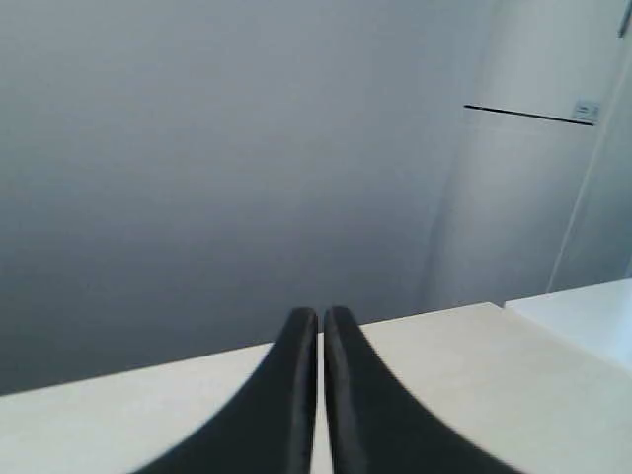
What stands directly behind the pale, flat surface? A grey wall.
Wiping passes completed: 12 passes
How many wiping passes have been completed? A total of 12 passes have been completed.
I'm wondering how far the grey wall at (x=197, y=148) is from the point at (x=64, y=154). ~22.0 cm.
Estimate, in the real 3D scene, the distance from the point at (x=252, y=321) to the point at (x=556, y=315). ~65.5 cm.
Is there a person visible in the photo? No, there is not.
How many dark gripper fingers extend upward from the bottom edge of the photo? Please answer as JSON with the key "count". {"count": 2}
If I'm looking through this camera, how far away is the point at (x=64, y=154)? ~80.6 cm.
